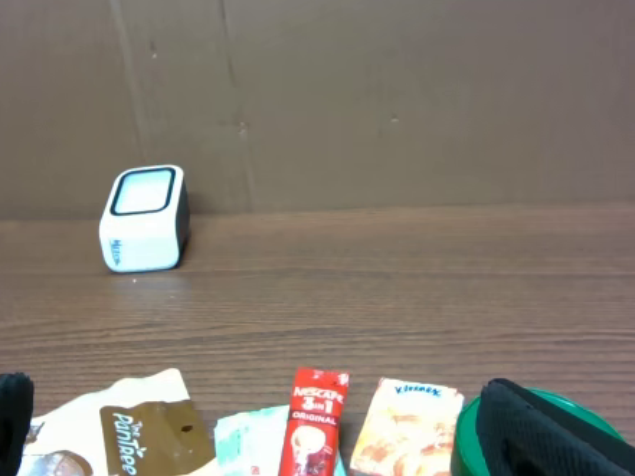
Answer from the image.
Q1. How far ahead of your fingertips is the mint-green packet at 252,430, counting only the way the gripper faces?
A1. 13.5 cm forward.

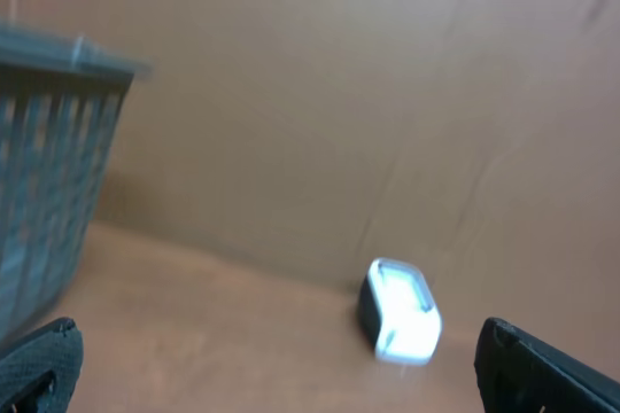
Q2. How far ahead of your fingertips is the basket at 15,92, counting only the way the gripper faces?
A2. 14.7 cm forward.

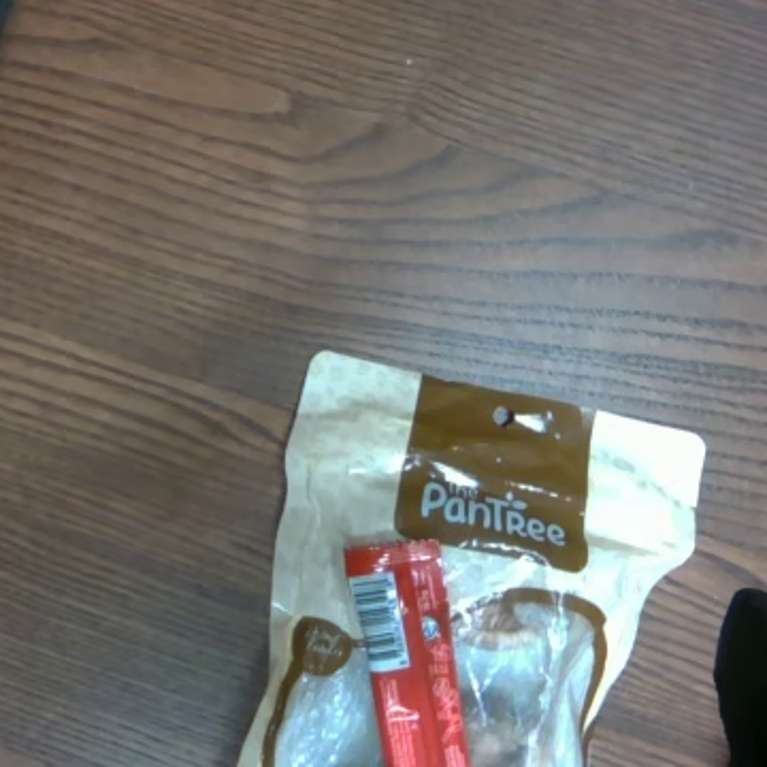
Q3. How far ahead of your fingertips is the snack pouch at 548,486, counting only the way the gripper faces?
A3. 14.4 cm forward.

